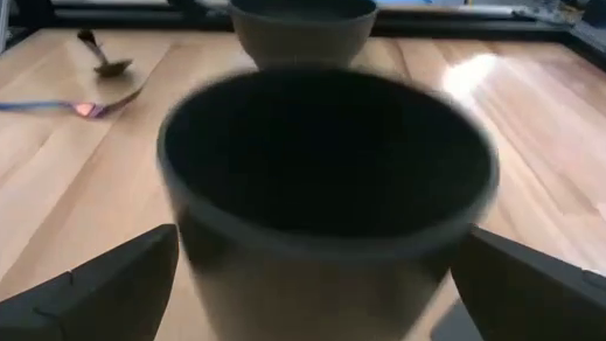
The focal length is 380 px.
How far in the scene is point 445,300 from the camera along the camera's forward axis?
0.671 feet

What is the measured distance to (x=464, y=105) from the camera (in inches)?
15.13

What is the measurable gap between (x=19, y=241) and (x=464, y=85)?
42.3 centimetres

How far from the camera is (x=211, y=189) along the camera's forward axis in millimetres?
115

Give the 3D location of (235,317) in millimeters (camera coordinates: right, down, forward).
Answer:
(-15, 33, 84)

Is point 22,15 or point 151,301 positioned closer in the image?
point 151,301

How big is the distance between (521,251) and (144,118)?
320mm

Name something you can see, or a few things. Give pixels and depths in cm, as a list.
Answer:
- cup (325, 195): 13.6 cm

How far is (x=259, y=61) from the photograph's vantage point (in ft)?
1.207

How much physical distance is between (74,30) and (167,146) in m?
0.537

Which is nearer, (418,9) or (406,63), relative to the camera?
(406,63)

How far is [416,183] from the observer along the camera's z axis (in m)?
0.116

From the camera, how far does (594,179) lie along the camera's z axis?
299 mm

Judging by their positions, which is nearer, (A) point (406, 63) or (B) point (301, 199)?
(B) point (301, 199)

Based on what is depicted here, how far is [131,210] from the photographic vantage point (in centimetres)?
24.3

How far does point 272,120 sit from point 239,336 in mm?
65

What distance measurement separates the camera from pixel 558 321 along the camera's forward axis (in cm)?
7.2

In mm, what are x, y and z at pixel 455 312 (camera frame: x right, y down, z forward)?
(79, 74, 200)
